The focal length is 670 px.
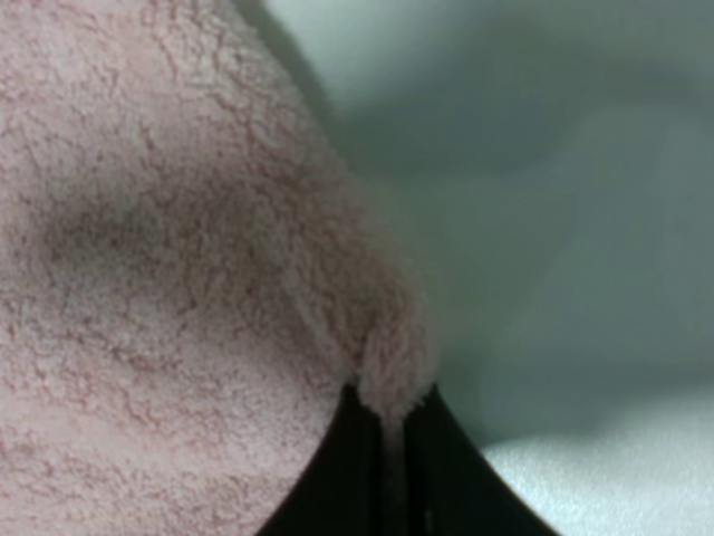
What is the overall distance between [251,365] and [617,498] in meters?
0.07

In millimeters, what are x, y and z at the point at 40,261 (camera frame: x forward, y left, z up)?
(115, 54, 2)

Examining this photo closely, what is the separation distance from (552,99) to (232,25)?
0.05 metres

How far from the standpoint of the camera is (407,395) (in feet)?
0.35

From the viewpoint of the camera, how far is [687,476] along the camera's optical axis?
12.0 centimetres

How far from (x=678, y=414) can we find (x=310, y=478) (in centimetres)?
6.6

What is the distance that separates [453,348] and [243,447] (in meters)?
0.04

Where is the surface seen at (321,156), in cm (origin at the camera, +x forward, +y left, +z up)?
(11.0, 0.7, 1.9)

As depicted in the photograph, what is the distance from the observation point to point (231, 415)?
116 millimetres

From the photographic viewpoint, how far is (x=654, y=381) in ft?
0.38

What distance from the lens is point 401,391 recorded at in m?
0.11

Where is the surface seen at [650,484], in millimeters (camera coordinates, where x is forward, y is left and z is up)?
(121, -51, -37)

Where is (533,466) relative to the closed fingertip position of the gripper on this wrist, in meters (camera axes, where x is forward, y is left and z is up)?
(0.000, -0.028, -0.005)

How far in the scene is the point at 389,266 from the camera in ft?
0.36

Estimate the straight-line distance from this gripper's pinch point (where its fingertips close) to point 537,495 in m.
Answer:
0.03

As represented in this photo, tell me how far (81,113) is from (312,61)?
0.04 m

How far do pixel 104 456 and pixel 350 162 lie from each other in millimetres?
68

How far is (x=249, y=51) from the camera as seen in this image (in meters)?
0.11

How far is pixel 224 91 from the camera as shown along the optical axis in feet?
0.35

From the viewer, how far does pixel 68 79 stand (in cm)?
10.8

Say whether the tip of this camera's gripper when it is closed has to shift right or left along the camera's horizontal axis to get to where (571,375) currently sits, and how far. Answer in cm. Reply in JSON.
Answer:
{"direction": "right", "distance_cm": 3.3}
